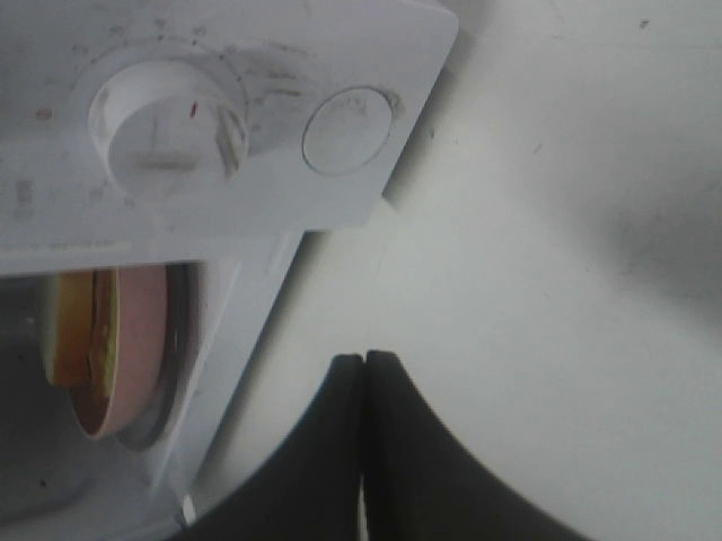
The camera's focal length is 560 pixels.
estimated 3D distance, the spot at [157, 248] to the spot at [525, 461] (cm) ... 14.5
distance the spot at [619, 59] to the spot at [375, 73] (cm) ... 7.2
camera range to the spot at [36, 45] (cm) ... 12.7
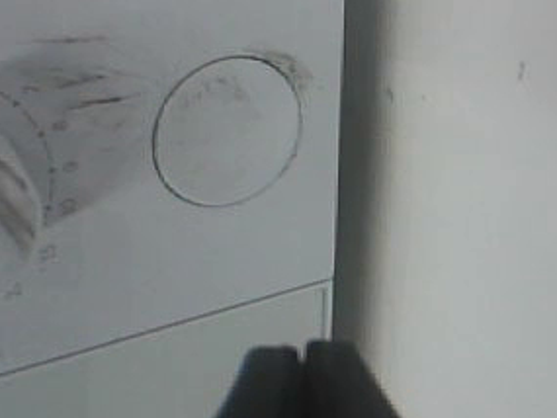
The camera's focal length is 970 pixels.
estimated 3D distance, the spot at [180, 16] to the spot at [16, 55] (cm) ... 3.3
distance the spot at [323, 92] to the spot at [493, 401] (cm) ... 8.0
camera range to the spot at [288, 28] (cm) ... 20.7
